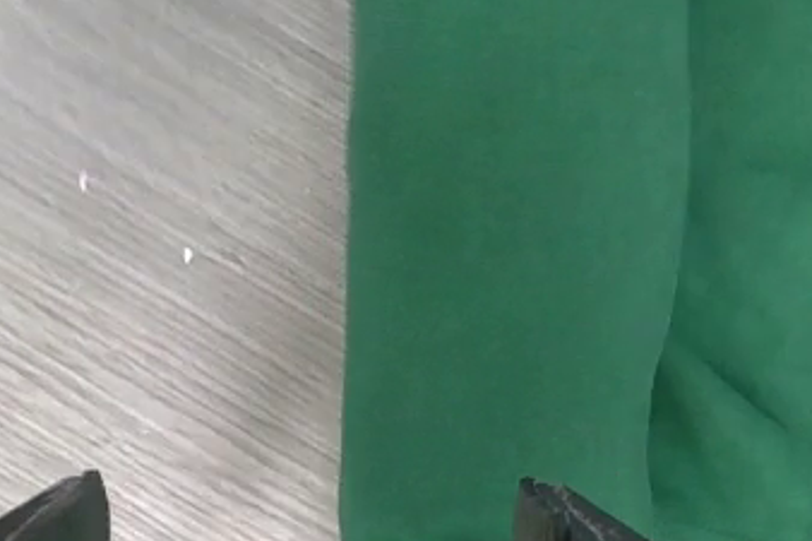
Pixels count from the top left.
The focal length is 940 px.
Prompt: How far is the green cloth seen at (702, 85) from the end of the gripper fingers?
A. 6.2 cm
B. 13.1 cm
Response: B.

